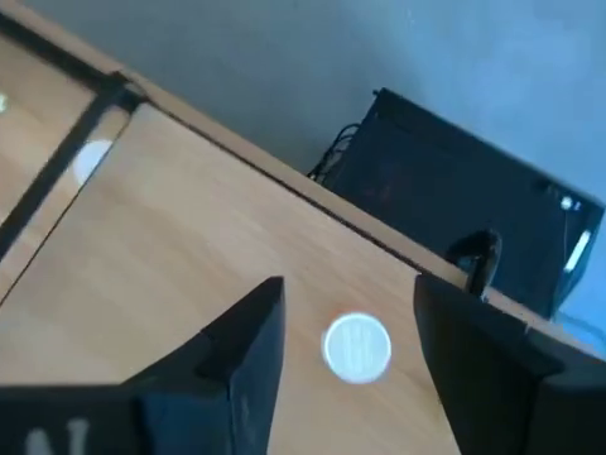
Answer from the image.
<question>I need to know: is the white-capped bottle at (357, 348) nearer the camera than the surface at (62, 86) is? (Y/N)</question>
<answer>Y.</answer>
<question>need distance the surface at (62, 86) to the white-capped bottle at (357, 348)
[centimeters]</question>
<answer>39.5</answer>
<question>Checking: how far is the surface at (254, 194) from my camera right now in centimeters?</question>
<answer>23.4</answer>
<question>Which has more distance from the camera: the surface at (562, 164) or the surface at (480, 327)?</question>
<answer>surface at (562, 164)</answer>
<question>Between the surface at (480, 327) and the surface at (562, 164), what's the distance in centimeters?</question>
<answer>129.0</answer>
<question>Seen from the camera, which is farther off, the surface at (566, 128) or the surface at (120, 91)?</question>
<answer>surface at (566, 128)</answer>
